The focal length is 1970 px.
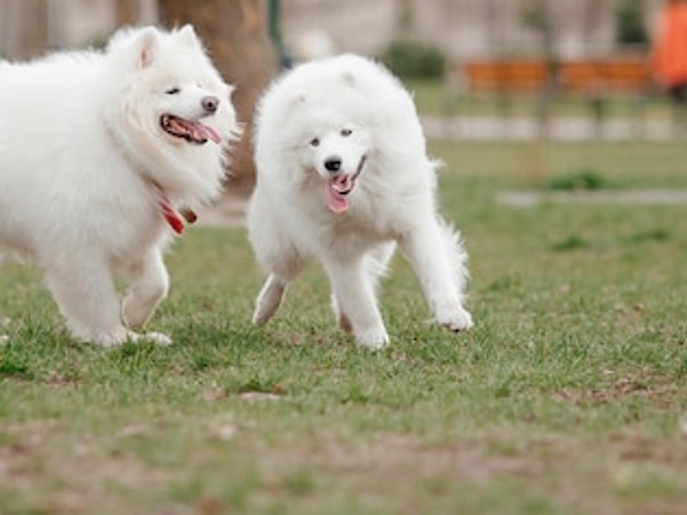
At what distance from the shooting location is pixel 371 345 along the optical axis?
821 cm

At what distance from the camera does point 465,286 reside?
10.7m

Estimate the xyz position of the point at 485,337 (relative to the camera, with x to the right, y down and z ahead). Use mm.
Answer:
(612, 344, 8567)

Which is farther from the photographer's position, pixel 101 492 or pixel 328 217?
pixel 328 217

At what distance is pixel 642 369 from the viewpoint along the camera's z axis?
7830mm

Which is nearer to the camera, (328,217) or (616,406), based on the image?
(616,406)

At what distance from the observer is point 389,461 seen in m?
5.93

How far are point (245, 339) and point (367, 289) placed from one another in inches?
23.7

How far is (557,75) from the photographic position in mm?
26450

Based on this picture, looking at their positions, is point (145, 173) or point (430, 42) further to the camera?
point (430, 42)

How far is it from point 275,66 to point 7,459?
872 centimetres

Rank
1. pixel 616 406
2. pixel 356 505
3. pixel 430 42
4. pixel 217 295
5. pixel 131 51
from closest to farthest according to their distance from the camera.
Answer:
pixel 356 505, pixel 616 406, pixel 131 51, pixel 217 295, pixel 430 42

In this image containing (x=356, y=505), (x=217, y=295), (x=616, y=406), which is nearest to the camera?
(x=356, y=505)

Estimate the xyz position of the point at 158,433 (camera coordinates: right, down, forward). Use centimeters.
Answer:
(-60, 56, 633)

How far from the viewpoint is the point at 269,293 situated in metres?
9.02

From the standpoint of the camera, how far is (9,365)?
7.59 m

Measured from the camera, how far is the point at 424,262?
27.7ft

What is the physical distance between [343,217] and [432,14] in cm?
3984

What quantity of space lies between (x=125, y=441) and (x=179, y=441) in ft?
0.58

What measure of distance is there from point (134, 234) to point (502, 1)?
39.5 m

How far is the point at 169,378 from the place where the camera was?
7437 millimetres

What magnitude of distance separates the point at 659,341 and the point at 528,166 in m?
11.5

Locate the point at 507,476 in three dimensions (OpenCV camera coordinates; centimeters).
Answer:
(47, 63, 574)
